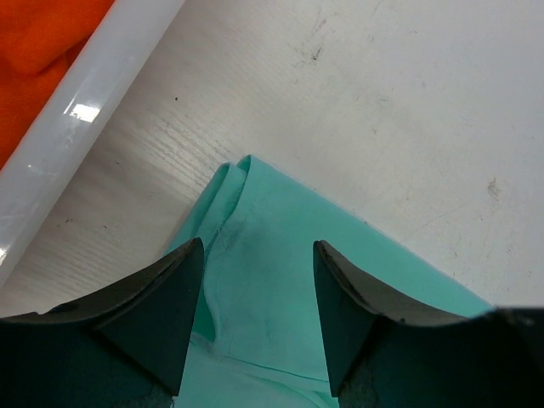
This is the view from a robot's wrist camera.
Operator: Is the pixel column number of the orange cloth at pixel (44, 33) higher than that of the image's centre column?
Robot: no
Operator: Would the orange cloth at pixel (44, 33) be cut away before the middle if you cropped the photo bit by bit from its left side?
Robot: yes
